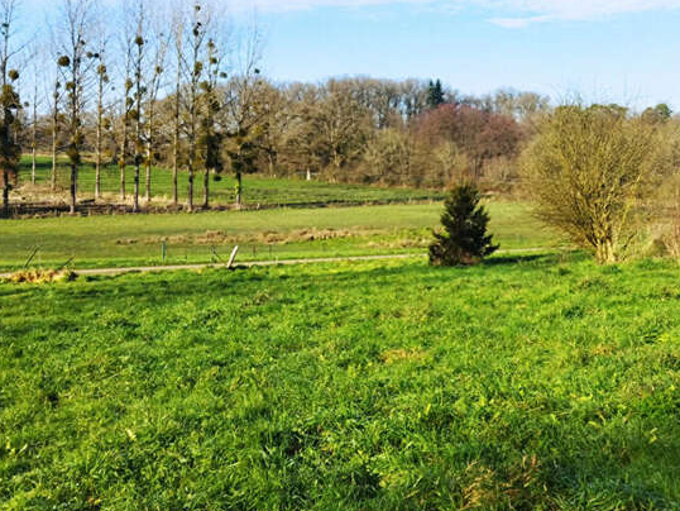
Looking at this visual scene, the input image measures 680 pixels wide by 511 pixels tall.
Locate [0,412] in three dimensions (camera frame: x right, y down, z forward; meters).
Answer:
(-3.25, 1.49, 7.45)

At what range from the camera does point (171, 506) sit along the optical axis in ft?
17.5

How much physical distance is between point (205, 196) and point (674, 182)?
38744 millimetres

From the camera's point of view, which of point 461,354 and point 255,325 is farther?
point 255,325

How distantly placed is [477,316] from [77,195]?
50.0 meters

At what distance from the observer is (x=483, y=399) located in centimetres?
720

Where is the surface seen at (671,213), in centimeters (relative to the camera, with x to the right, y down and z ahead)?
(1018, -130, 2185)

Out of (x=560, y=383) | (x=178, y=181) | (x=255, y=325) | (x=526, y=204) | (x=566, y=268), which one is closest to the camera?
(x=560, y=383)

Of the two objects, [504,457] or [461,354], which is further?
[461,354]

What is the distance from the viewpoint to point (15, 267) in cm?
2297

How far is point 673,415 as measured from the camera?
21.6 feet

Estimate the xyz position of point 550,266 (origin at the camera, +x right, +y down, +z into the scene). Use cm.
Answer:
(541, 26, 1856)

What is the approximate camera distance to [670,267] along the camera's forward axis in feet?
53.5

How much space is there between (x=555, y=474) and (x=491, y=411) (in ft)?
4.56

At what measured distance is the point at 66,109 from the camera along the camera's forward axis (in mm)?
52383

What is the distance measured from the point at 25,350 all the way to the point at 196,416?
4.21m

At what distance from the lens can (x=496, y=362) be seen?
27.9 ft

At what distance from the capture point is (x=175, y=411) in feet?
23.8

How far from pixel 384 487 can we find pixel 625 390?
3084 millimetres

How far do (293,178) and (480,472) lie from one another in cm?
7378

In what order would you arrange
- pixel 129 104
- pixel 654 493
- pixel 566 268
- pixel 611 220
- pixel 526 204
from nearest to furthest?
pixel 654 493, pixel 566 268, pixel 611 220, pixel 526 204, pixel 129 104

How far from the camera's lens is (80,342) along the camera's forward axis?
10.6 m

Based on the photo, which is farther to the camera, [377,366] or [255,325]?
[255,325]
